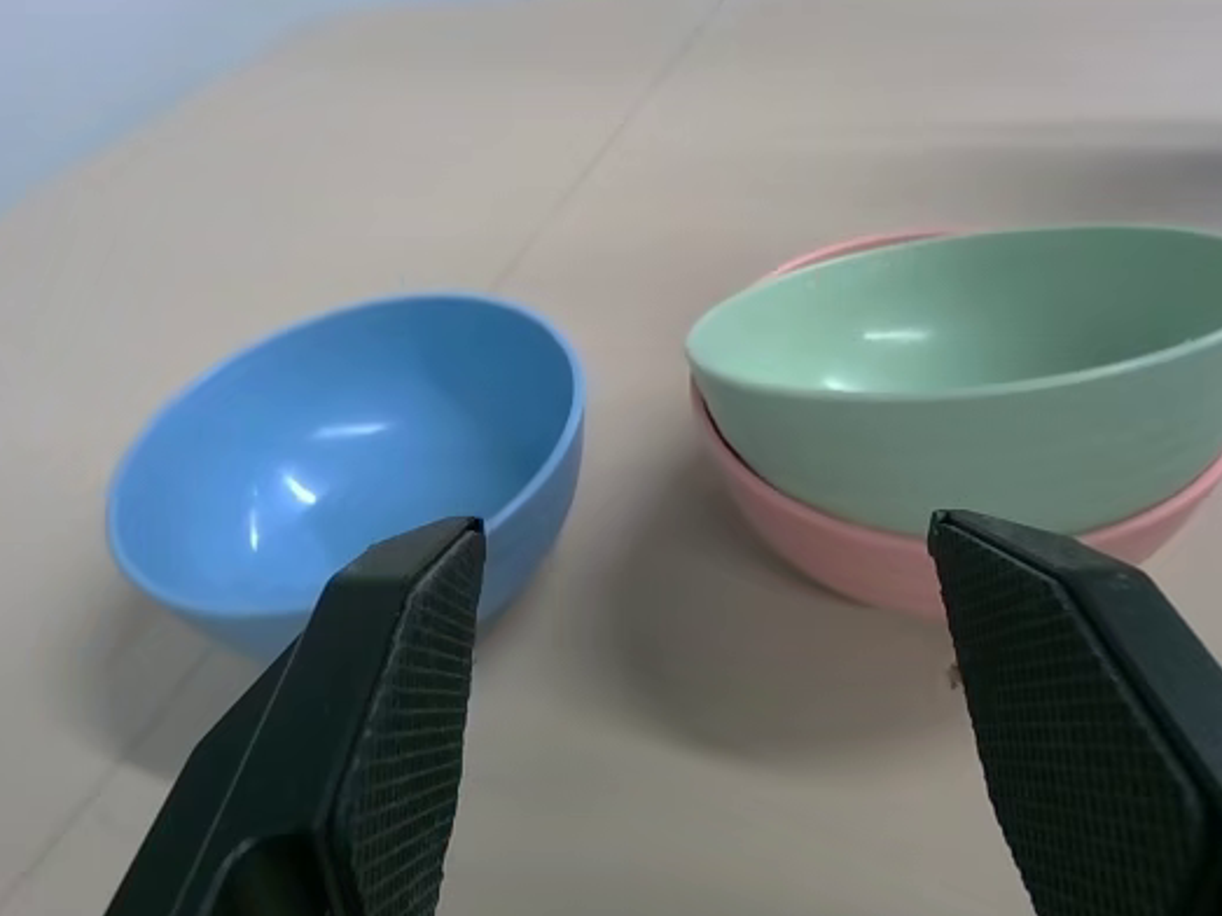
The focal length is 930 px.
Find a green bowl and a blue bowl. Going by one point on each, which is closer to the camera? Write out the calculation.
Green bowl: at (1036, 391), depth ≈ 17.8 cm
Blue bowl: at (393, 414), depth ≈ 32.7 cm
Comparison: 17.8 < 32.7
Closer: green bowl
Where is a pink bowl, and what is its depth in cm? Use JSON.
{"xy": [853, 564], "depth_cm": 22.2}
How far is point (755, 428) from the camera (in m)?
0.214
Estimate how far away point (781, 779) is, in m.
0.216
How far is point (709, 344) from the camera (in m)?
0.254
